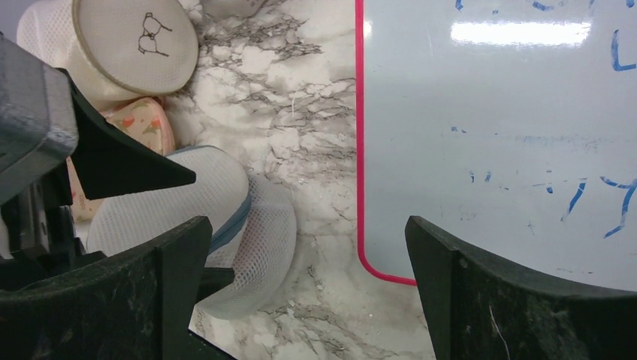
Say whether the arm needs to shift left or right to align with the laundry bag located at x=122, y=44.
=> Left.
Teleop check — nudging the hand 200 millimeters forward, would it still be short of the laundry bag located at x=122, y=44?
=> Yes.
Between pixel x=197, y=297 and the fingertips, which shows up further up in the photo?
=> The fingertips.
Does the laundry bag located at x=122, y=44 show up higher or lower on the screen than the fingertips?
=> Higher.
